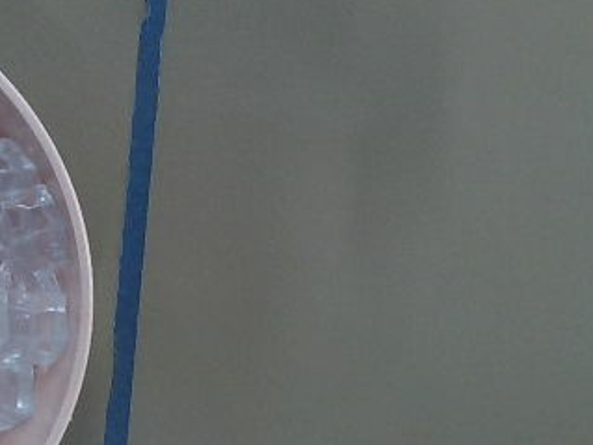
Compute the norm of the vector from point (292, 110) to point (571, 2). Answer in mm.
128mm
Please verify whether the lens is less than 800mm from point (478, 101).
yes
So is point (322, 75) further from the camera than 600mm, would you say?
no
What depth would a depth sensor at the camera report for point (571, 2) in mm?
391mm
